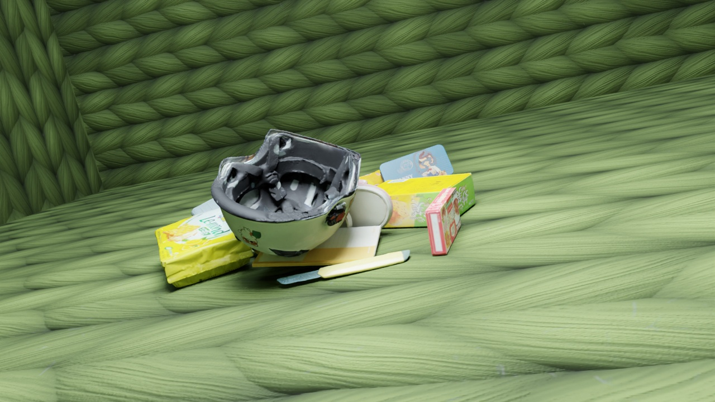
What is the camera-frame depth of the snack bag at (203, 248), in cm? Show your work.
Opposite edges: (165, 276), (251, 248)
Physical size parallel to the image plane ~ 17.6 cm
Size in the image = sqrt((251 - 165)**2 + (276 - 248)**2) = 90 px
Focal length ~ 510 px
Depth = focal length * physical size / size in the image = 510 * 17.6 / 90 = 99.7 cm
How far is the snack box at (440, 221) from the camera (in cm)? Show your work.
Opposite edges: (439, 192), (448, 251)
Physical size parallel to the image plane ~ 10.0 cm
Size in the image = sqrt((448 - 439)**2 + (251 - 192)**2) = 60 px
Depth = focal length * physical size / size in the image = 510 * 10.0 / 60 = 85.0 cm
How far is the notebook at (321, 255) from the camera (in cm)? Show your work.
Opposite edges: (252, 262), (379, 238)
Physical size parallel to the image plane ~ 22.8 cm
Size in the image = sqrt((379 - 252)**2 + (262 - 238)**2) = 129 px
Depth = focal length * physical size / size in the image = 510 * 22.8 / 129 = 90.1 cm
